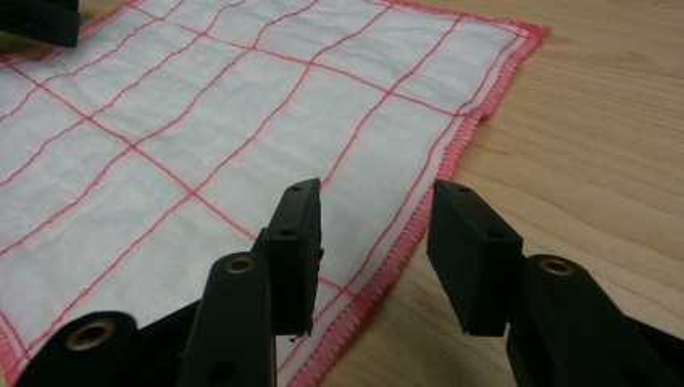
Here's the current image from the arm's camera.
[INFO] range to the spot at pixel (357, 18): 22.6 centimetres
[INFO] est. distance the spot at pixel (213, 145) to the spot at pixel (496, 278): 14.7 centimetres
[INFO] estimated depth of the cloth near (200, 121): 18.6 centimetres
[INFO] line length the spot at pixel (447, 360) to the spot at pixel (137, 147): 17.3 centimetres
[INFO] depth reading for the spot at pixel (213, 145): 17.5 centimetres
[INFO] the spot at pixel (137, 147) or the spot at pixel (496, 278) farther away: the spot at pixel (137, 147)
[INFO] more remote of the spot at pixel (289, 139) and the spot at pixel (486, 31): the spot at pixel (486, 31)
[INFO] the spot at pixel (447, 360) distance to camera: 11.2 centimetres
